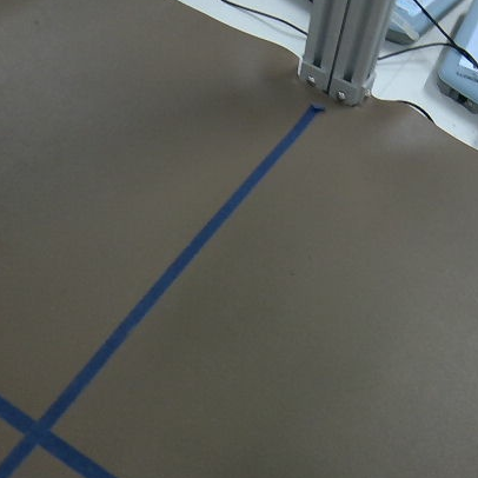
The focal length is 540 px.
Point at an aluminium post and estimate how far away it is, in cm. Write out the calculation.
Pixel: (346, 42)
Endpoints: (309, 26), (382, 47)
Size in the image = √((382 − 309)² + (47 − 26)²) = 76 px
Physical size ≈ 6.6 cm
Distance from the camera = focal length × physical size ÷ size in the image = 540 × 6.6 ÷ 76 = 46.9 cm
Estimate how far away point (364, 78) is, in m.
0.487
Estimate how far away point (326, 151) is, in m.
0.484
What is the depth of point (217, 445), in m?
0.343
